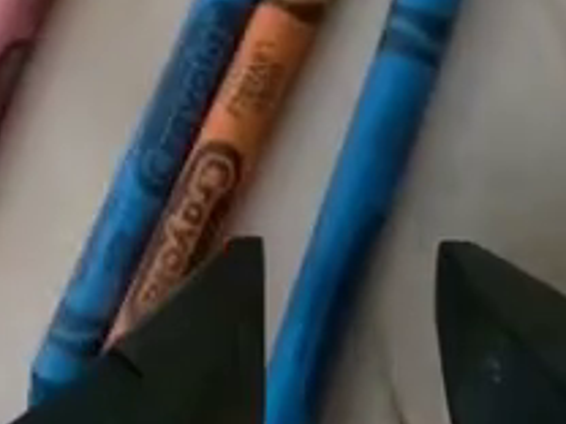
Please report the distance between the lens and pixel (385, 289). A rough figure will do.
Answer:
Approx. 12 cm
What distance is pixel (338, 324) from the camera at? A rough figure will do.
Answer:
Approx. 12 cm
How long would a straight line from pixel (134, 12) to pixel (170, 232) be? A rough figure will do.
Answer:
Approx. 4 cm
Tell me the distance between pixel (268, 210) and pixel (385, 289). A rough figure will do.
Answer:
Approx. 2 cm
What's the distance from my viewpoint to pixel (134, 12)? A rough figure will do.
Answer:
Approx. 13 cm
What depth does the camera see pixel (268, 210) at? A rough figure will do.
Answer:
Approx. 13 cm
